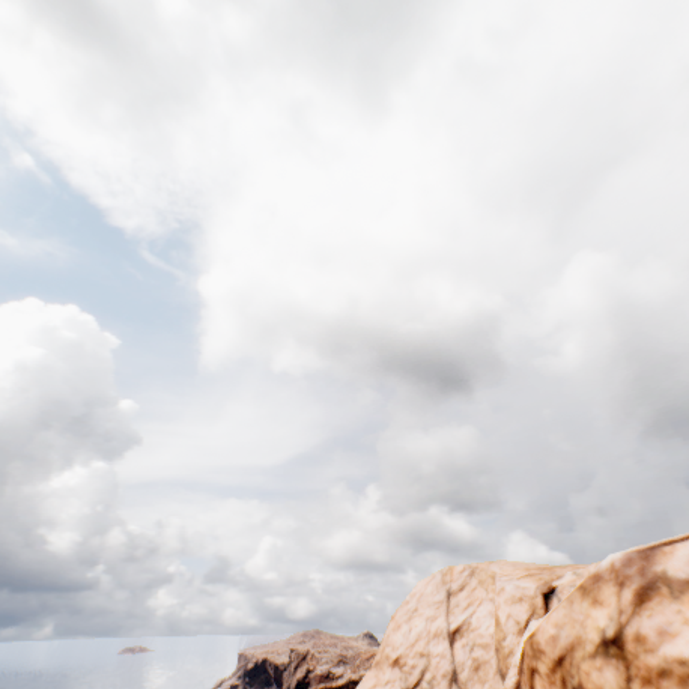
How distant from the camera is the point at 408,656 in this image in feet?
140

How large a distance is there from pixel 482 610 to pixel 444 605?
5405 millimetres

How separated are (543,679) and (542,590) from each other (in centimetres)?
2371

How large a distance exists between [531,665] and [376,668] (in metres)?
40.2

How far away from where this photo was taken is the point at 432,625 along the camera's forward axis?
42.9 m

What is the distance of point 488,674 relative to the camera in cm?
3343

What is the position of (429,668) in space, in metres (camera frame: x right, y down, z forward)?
(7.75, 28.90, 39.88)

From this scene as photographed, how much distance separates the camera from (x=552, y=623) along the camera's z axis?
40.2ft

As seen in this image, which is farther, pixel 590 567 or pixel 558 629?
pixel 590 567

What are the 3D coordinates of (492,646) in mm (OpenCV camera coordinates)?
(11816, 23831, 35023)

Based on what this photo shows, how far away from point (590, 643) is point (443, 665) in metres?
34.7

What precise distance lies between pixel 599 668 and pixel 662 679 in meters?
1.64

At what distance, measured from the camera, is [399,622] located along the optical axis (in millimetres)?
46667

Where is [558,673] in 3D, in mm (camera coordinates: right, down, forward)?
(5726, 8744, 11584)

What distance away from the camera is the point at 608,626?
35.3 feet

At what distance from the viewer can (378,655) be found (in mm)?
46568

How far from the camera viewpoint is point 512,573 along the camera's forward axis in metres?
36.7

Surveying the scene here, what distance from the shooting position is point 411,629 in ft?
147

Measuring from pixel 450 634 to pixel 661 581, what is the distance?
120 feet
